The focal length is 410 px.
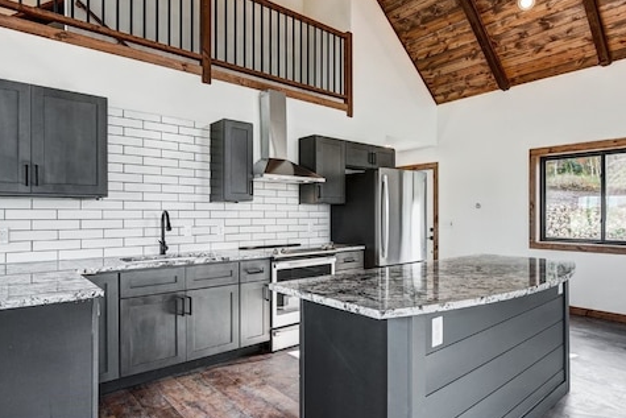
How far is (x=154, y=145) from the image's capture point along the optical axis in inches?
151

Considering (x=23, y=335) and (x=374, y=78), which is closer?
(x=23, y=335)

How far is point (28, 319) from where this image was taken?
1.80 metres

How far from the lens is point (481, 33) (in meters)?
5.23

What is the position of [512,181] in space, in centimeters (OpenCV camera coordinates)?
(279, -38, 555)

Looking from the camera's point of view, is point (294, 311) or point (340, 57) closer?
point (294, 311)

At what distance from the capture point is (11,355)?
1.77m

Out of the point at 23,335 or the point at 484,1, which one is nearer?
the point at 23,335

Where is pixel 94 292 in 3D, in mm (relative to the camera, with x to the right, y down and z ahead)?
(-976, 378, 1900)

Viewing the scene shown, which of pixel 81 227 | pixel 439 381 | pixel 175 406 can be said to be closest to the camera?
pixel 439 381

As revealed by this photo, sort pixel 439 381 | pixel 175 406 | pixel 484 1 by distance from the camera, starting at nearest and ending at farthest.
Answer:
pixel 439 381 → pixel 175 406 → pixel 484 1

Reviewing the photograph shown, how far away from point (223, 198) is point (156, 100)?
1.04 metres

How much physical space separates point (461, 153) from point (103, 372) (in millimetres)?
5357

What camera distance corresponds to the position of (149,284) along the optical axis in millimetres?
3095

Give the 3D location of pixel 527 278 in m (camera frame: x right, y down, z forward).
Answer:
(1.17, 0.38, 2.12)

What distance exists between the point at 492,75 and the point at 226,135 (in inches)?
155

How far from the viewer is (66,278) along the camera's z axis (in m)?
2.29

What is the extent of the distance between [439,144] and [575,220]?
91.8 inches

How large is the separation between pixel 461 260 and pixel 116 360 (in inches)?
102

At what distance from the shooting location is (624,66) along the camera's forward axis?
4601mm

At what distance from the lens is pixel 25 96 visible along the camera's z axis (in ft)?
9.57

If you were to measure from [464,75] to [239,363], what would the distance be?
16.3 ft

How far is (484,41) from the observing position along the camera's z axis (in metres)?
5.28
